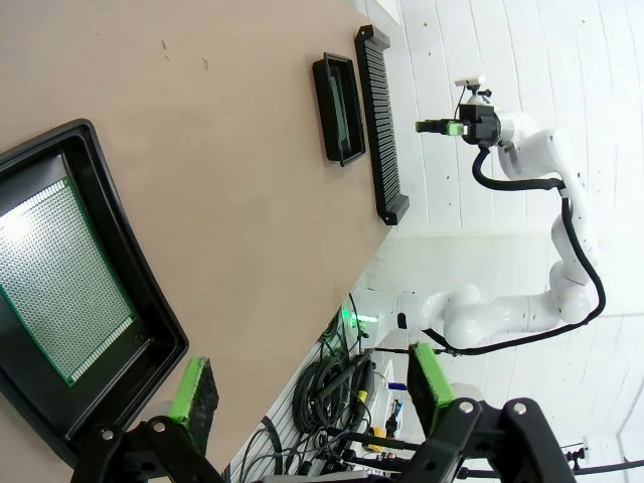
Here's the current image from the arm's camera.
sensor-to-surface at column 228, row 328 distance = 356 millimetres
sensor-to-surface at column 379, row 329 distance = 1053 millimetres
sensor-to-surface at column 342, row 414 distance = 984 millimetres
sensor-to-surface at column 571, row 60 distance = 1463 millimetres
